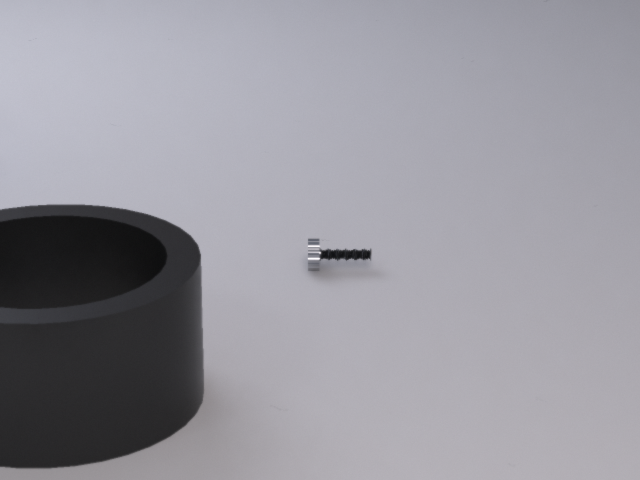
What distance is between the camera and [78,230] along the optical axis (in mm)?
625

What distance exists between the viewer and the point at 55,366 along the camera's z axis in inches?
21.63

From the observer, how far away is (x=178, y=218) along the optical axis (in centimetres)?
75.2

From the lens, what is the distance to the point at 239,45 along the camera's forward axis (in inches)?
38.68

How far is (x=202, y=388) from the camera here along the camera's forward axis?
23.68 inches

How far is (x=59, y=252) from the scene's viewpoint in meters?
0.63

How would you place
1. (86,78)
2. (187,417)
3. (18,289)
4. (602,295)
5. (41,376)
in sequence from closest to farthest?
(41,376)
(187,417)
(18,289)
(602,295)
(86,78)

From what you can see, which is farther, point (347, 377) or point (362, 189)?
point (362, 189)

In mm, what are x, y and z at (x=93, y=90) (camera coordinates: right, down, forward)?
(-111, -73, 910)

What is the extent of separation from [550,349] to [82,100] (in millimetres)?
337

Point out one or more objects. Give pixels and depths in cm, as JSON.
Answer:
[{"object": "bolt", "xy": [332, 254], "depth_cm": 69.9}]

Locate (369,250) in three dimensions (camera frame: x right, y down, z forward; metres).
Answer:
(0.019, 0.004, 0.701)

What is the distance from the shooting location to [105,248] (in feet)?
2.05

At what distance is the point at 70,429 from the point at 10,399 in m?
0.02

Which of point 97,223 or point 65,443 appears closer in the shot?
point 65,443

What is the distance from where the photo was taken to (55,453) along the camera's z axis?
56.0 centimetres

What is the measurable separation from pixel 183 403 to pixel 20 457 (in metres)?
0.06

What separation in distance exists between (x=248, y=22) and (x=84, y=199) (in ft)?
0.91
